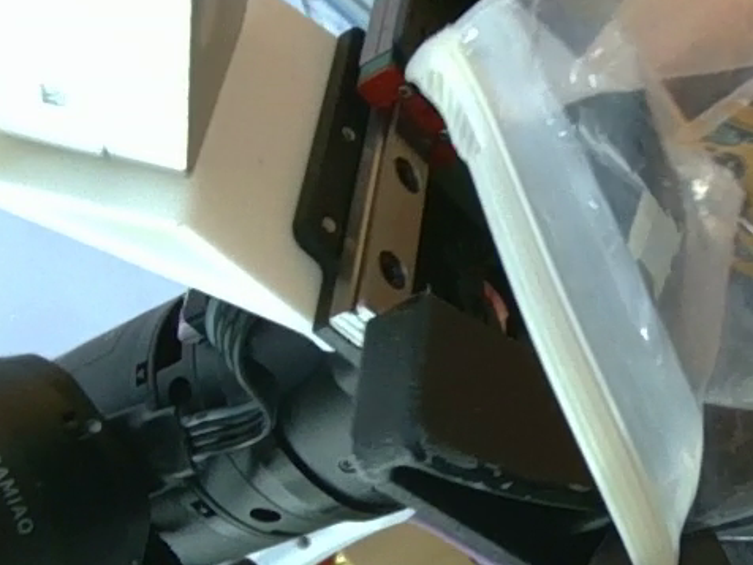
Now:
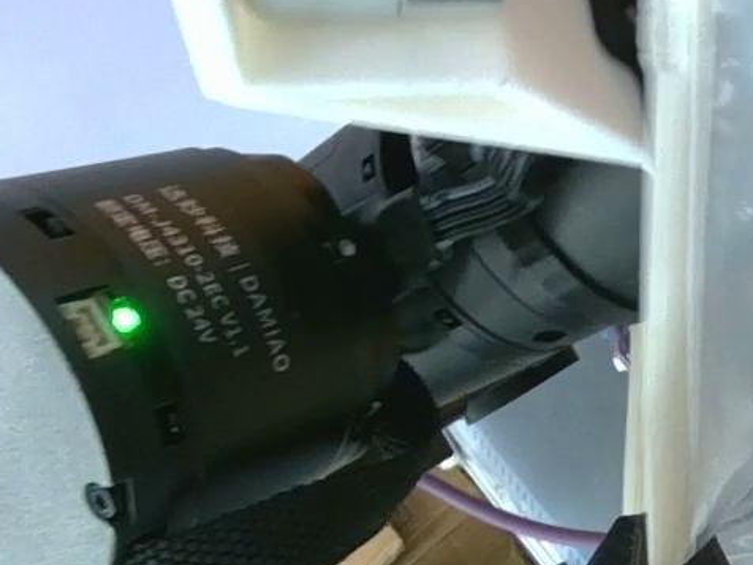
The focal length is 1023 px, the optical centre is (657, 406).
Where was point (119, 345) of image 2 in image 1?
moved
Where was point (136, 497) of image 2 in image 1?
moved
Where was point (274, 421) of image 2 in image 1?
moved
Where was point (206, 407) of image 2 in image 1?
moved
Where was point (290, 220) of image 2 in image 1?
moved
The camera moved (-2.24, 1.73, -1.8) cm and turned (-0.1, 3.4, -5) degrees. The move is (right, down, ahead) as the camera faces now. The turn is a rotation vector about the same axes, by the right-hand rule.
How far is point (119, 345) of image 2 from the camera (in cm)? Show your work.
Match in image 1: it moved, so can't triangulate
Depth ≈ 12.8 cm
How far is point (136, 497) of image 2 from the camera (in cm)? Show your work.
Match in image 1: it moved, so can't triangulate
Depth ≈ 13.1 cm
